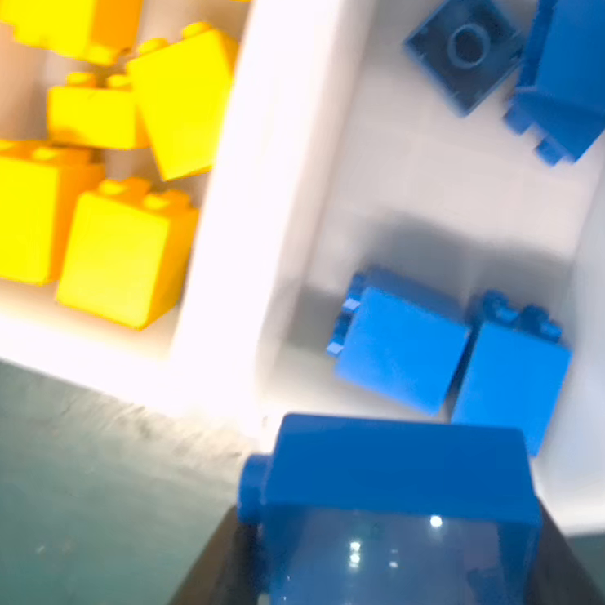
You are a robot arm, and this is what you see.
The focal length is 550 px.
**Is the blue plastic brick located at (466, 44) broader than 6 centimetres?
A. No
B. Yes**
A.

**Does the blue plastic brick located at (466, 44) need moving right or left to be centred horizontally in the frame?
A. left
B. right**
A.

